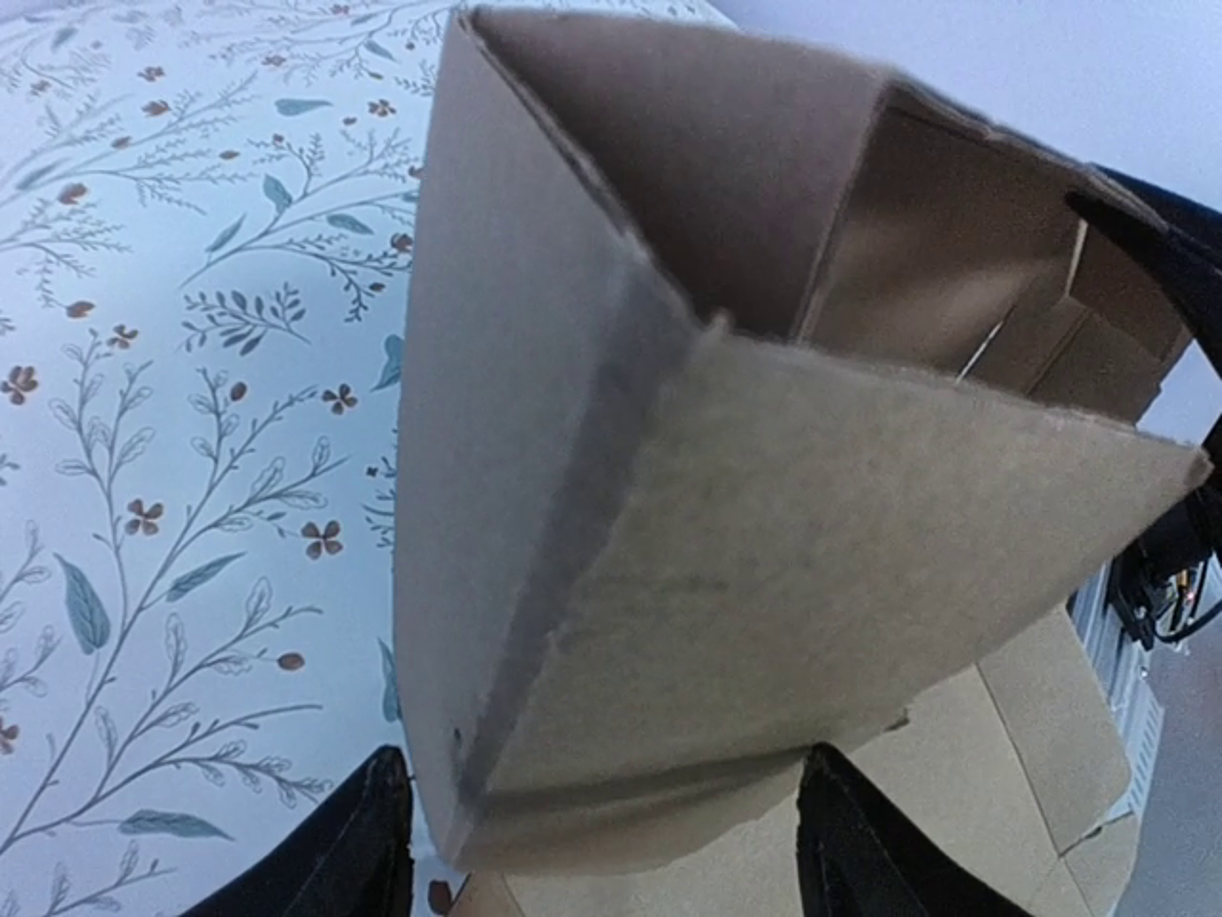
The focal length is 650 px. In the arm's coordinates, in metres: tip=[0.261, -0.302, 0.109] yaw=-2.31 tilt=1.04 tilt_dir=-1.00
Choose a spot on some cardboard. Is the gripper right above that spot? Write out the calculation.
Cardboard: pixel (990, 784)
Spot straight below the gripper: (467, 792)
Offset right in the image ≈ 0.243 m
Offset up in the image ≈ -0.011 m
Image right, in the arm's axes = (cos(yaw), sin(yaw)) = (cos(-2.31), sin(-2.31)) = (-0.674, -0.739)
Image up, in the arm's axes = (-sin(yaw), cos(yaw)) = (0.739, -0.674)
Move = offset right × image right + offset up × image up = 0.243 × (-0.674, -0.739) + (-0.011) × (0.739, -0.674) = (-0.172, -0.172) m
Goal = tip + move = (0.261, -0.302) + (-0.172, -0.172) = (0.089, -0.474) m
Distance to move = √((-0.172)² + (-0.172)²) = 0.243 m
Lined up (within 0.02 m)? 0.243 ≥ 0.02, so no
